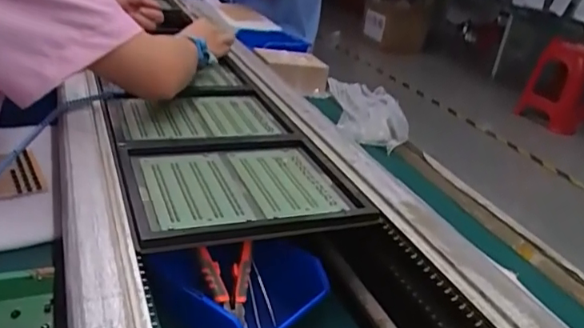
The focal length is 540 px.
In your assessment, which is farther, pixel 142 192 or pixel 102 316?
pixel 142 192

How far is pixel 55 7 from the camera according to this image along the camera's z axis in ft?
1.81

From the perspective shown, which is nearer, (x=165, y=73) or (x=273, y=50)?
(x=165, y=73)

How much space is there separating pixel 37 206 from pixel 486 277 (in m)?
0.50

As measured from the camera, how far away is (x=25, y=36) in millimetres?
536

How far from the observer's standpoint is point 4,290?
1.629 feet

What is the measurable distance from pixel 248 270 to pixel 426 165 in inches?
14.40

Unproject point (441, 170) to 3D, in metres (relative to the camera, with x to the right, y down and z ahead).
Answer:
(0.209, 0.010, 0.754)

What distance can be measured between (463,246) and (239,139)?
0.27m

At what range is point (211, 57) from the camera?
83.0 cm

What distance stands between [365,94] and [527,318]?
0.55m

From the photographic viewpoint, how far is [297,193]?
0.54 metres

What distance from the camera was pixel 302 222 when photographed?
1.557 ft

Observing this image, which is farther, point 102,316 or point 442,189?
point 442,189

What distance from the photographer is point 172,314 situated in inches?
18.41

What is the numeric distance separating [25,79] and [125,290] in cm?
29.4

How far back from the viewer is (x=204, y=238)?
444mm

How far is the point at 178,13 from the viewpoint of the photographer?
3.707 feet

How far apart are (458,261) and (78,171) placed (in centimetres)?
35.1

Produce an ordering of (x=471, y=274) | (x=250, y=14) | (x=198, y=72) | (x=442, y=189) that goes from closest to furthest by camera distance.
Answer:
1. (x=471, y=274)
2. (x=442, y=189)
3. (x=198, y=72)
4. (x=250, y=14)

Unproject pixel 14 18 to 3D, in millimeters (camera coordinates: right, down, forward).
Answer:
(-274, -144, 528)

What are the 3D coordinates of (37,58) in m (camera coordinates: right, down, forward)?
(-0.261, -0.109, 0.550)

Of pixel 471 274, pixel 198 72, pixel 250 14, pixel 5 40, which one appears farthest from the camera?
pixel 250 14
